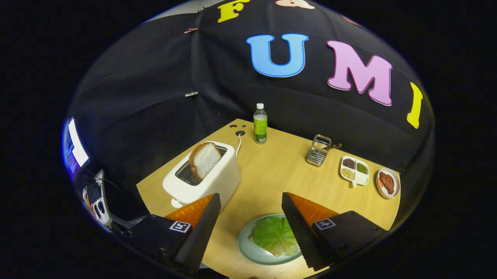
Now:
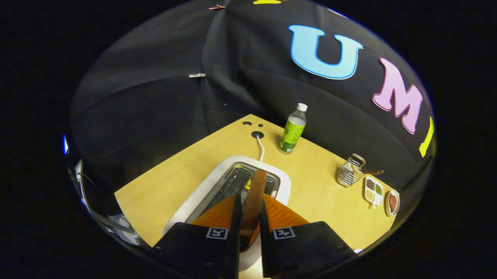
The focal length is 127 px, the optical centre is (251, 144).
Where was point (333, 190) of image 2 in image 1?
[302, 169]
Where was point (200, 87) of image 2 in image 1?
[196, 103]
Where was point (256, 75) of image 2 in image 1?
[233, 87]
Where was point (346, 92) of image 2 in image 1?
[304, 84]
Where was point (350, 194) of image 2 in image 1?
[322, 173]
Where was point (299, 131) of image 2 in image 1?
[262, 123]
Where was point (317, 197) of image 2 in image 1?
[283, 173]
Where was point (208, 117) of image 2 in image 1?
[207, 126]
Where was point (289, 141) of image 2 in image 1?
[258, 133]
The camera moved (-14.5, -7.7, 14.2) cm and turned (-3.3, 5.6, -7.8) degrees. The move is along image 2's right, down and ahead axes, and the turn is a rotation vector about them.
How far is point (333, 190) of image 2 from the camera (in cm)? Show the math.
In image 1: (302, 169)
Lens distortion: too large to triangulate
Depth by eye ≈ 34.8 cm
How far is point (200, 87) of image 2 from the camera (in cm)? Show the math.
In image 1: (196, 103)
Lens distortion: too large to triangulate
Depth by eye ≈ 65.6 cm
